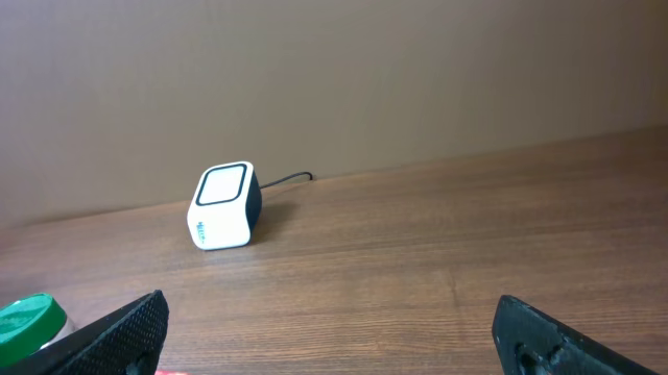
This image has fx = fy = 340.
<question>Is pixel <382, 281> nearer the camera than pixel <219, 139> is?</question>
<answer>Yes.</answer>
<question>Please tell me the depth of pixel <301, 333> as seen from the camera. Tell me briefly.</question>
<answer>Around 32.3 centimetres.</answer>
<question>What's the length of the vector from pixel <219, 139> to pixel <370, 188>? Tell me briefly.</question>
<answer>Just about 29.1 centimetres.</answer>
<question>What is the distance between the camera and pixel <370, 188>? Tell me briefly.</question>
<answer>Somewhere near 56.7 centimetres.</answer>
